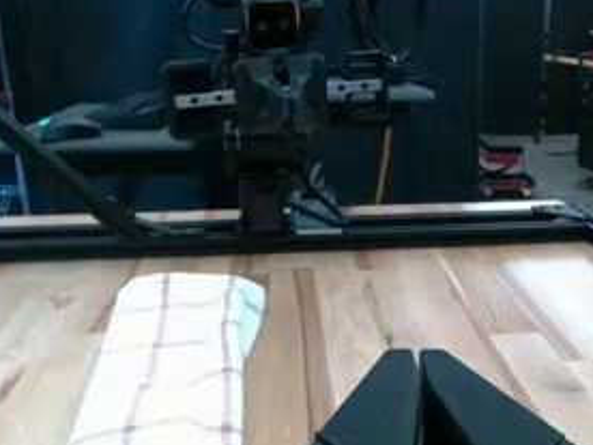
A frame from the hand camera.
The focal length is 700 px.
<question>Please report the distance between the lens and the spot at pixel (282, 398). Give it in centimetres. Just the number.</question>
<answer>47.1</answer>
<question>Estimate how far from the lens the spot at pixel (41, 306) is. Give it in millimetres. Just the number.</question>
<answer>645</answer>
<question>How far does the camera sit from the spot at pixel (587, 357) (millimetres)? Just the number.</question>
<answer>504</answer>
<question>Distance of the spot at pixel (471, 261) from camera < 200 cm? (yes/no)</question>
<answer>Yes.</answer>
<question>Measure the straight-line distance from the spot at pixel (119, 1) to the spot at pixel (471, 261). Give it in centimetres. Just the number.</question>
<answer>195.2</answer>
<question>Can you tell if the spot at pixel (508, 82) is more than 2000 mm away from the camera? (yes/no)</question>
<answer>Yes.</answer>
